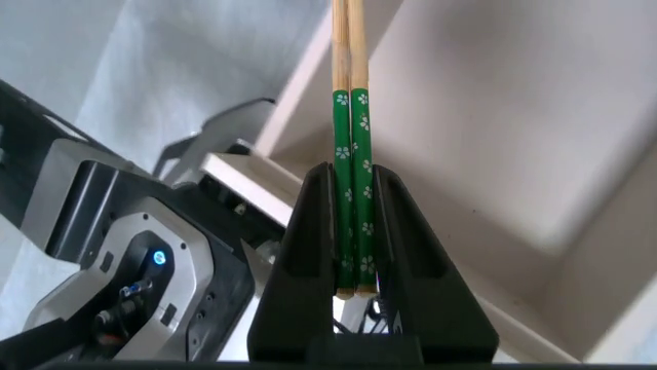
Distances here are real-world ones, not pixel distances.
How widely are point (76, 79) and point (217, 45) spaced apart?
0.507 m

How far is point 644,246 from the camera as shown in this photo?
0.845ft

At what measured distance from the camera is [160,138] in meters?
1.016

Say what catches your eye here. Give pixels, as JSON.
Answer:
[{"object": "chopsticks", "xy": [349, 122]}]

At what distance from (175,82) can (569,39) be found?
3.069 feet

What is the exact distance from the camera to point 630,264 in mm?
260

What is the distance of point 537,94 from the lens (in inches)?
13.97

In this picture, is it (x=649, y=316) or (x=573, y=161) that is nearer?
(x=649, y=316)

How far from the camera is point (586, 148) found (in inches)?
13.49

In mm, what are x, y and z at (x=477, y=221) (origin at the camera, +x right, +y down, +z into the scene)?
(180, 45, 394)

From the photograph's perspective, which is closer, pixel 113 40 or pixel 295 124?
pixel 295 124

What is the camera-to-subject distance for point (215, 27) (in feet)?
2.902

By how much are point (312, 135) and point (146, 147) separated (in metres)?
0.865

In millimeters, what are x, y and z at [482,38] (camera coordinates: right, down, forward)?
(174, -160, 367)

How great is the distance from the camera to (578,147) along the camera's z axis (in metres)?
0.345

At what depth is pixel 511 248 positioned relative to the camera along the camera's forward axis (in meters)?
0.384

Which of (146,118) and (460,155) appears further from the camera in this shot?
(146,118)

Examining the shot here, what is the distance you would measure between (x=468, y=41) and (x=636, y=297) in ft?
0.926
